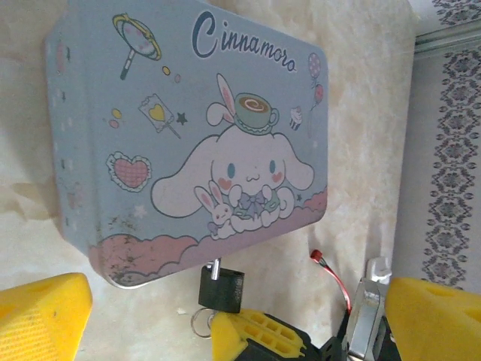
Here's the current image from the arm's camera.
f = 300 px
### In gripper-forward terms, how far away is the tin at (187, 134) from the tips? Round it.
About 0.07m.

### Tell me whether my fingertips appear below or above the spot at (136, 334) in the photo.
Above.

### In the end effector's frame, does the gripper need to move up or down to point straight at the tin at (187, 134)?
Up.

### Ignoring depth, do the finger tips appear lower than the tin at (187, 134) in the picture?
Yes.

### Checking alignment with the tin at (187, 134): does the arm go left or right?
Left.

